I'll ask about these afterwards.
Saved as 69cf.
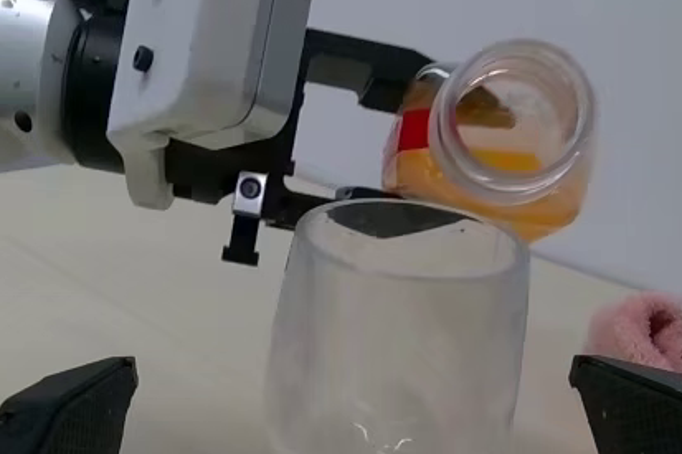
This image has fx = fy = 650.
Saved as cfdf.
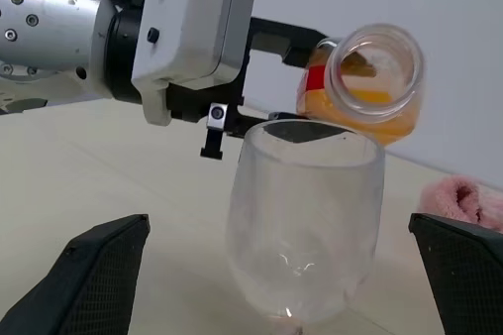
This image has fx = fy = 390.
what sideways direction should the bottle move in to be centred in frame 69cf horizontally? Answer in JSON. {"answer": "left"}
